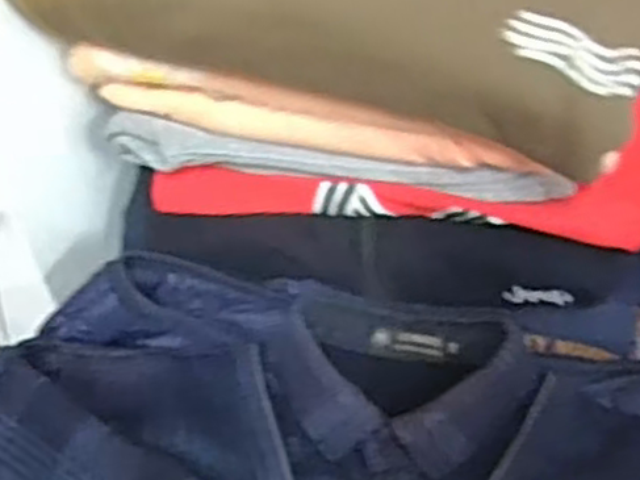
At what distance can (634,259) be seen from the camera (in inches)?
23.79

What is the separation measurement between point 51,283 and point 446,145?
1.044 feet

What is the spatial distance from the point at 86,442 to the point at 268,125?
216mm

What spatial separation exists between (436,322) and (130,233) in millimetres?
235

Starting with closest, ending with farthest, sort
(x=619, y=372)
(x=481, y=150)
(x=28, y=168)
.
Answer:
(x=481, y=150) → (x=619, y=372) → (x=28, y=168)

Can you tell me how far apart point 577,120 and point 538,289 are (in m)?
0.17

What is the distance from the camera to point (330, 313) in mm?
660

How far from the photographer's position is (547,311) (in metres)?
0.61

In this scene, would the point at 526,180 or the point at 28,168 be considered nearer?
the point at 526,180

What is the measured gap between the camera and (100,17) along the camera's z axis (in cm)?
54.1

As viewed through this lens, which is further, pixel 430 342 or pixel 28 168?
pixel 28 168

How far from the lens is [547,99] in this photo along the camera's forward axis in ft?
1.54

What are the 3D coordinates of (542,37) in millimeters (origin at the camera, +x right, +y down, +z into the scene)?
(111, -101, 462)

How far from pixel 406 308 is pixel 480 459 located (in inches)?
4.25

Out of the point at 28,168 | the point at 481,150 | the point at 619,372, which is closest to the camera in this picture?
the point at 481,150

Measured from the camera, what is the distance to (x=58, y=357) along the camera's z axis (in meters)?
0.58

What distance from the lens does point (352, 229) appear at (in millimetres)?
631

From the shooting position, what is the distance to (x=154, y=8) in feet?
1.75

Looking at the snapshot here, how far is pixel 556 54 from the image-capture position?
46.1 centimetres

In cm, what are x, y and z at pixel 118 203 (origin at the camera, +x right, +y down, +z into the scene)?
(-15.3, -2.9, 73.5)

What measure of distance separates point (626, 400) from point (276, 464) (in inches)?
8.98

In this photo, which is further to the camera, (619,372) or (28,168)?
(28,168)

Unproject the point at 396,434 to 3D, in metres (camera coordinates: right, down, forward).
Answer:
(0.047, 0.117, 0.584)
